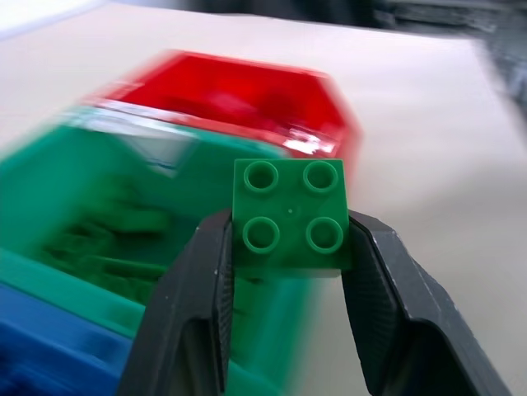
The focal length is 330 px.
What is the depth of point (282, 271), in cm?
8.9
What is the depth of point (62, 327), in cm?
11.3
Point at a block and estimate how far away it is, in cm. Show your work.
Location: (290, 205)
Endpoints: (232, 218), (347, 215)
Size in the image = sqrt((347 - 232)**2 + (218 - 215)**2) = 115 px
Physical size ~ 3.2 cm
Depth = focal length * physical size / size in the image = 330 * 3.2 / 115 = 9.2 cm
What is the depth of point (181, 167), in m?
0.210
